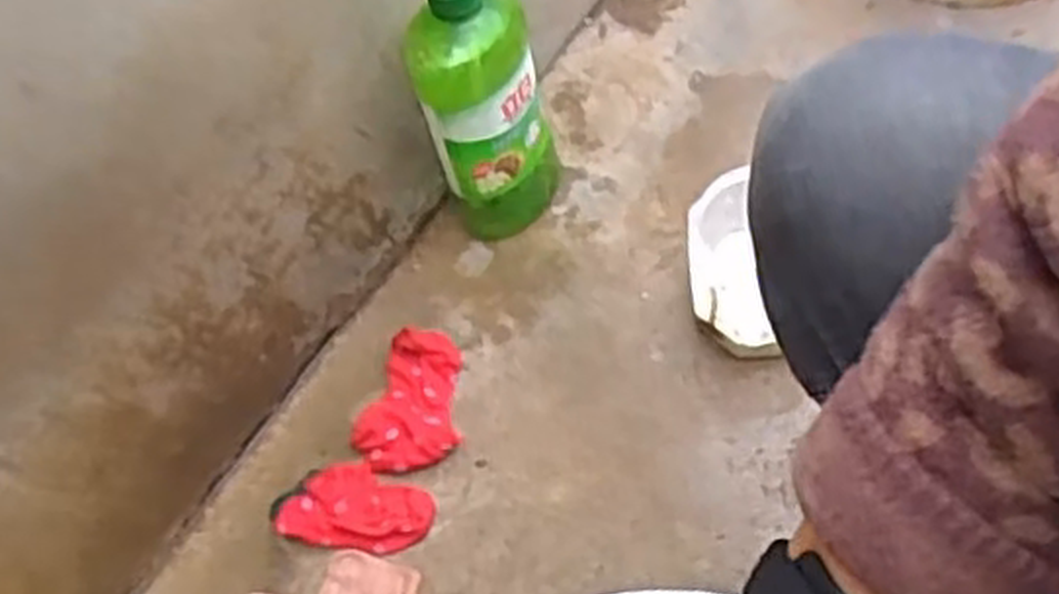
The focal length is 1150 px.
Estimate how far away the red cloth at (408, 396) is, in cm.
80.9
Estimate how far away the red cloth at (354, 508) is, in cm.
76.4
